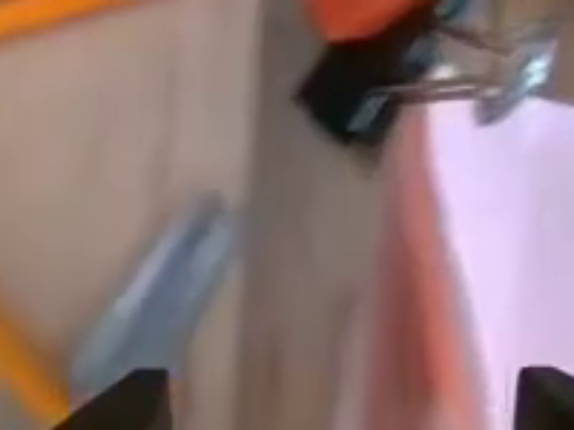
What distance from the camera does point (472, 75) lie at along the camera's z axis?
171mm

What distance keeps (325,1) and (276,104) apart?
21mm

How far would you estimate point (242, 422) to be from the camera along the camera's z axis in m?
0.171

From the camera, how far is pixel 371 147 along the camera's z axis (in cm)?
17.4

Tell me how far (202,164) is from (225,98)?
0.53 inches

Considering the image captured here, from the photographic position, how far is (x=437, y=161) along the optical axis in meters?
0.159

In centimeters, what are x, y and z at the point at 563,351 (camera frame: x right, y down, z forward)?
(4.7, 2.3, 15.9)

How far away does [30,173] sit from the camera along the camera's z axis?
0.183 metres

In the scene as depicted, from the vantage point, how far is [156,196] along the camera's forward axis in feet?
0.589

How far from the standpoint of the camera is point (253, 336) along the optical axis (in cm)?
17.3

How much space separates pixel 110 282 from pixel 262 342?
0.104 ft

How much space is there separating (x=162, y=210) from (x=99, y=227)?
0.013 metres

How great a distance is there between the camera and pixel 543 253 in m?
0.162

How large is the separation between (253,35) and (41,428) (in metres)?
0.086

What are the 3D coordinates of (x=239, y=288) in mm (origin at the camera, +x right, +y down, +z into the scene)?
(-9, 14, 175)

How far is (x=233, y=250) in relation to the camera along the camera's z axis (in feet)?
0.578

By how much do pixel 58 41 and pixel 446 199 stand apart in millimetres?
84

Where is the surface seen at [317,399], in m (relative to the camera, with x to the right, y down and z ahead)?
(0.005, 0.034, 0.170)
